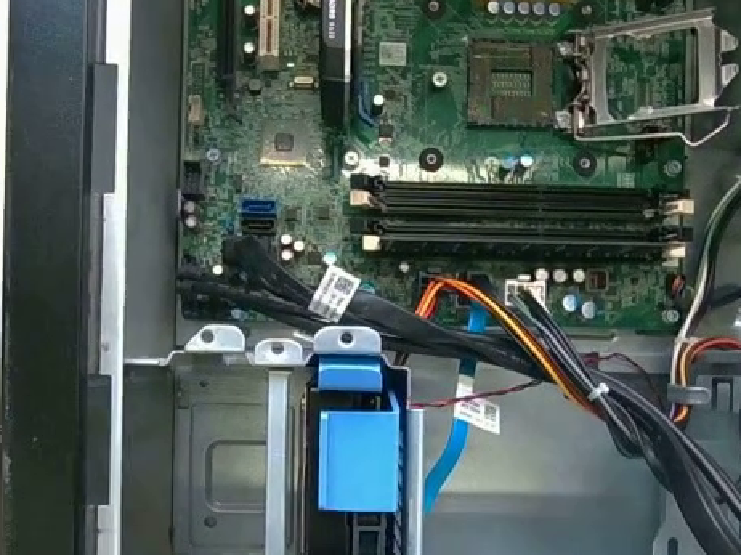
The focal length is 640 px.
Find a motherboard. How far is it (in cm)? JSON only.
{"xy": [382, 129], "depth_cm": 30.5}
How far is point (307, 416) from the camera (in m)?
0.170
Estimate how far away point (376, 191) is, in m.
0.293
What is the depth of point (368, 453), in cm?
16.2
